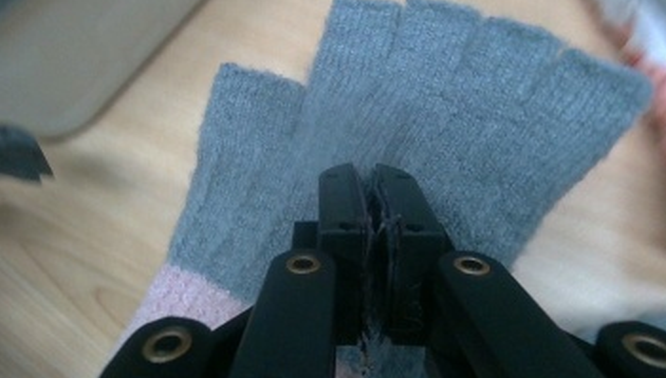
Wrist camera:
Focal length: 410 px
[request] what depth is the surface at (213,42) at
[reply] ~241mm
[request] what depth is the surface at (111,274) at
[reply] ~182mm
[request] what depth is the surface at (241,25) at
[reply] ~245mm
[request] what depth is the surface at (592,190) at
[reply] ~182mm
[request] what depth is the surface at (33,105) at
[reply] ~191mm
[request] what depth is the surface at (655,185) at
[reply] ~181mm
